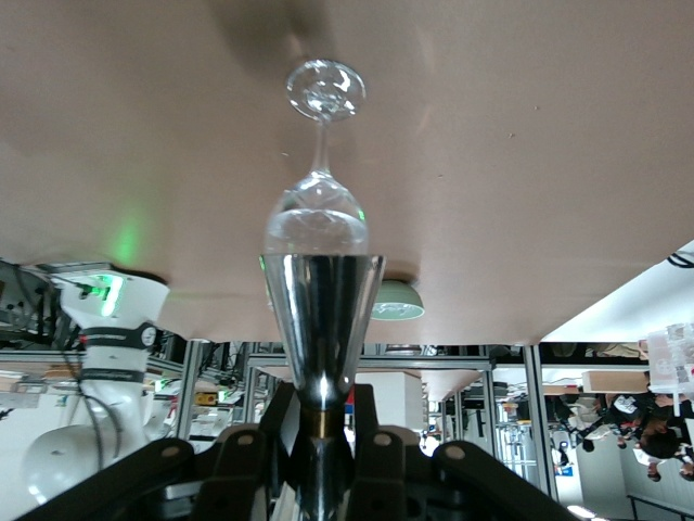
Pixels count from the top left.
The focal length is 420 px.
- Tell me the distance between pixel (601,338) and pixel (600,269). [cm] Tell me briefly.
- The real-world distance between pixel (601,338) and pixel (600,269) is approximately 71.7 cm.
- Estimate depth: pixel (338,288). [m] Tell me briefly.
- Relative to the camera, pixel (338,288) sits at a depth of 0.115 m.
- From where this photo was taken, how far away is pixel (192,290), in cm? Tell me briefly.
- Relative to the camera, pixel (192,290) sits at a depth of 94.4 cm.
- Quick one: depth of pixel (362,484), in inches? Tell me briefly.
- From where the picture was taken, pixel (362,484) is about 3.6 in away.
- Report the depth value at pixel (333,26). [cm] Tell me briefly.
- Pixel (333,26) is at a depth of 30.8 cm.
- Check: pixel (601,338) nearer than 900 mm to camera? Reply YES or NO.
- NO
